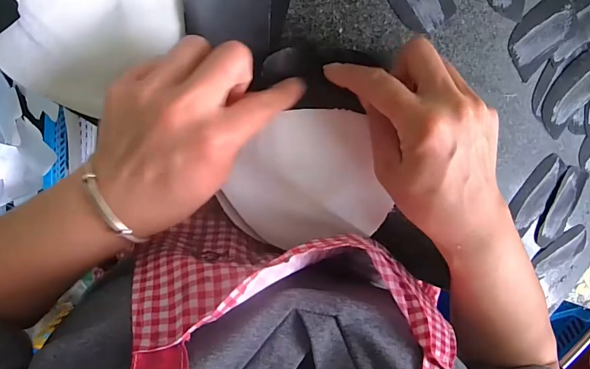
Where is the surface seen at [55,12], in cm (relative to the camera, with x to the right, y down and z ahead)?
(-16.0, -11.2, 22.4)

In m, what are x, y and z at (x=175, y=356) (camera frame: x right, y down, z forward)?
(-0.055, 0.089, 0.187)

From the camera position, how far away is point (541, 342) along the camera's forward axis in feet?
0.934

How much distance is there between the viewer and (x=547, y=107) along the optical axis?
31.3 cm

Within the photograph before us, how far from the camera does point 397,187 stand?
0.832 ft

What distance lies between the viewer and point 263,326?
0.215 metres

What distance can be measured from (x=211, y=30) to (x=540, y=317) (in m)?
0.341

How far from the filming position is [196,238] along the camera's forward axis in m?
0.294

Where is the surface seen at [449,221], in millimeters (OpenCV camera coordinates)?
(96, 26, 242)

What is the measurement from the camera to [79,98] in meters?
0.267

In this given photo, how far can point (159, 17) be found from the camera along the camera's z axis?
0.243 m

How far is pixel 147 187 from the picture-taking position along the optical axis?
217mm

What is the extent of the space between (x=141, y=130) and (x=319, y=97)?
125 mm

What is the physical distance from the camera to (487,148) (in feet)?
0.799
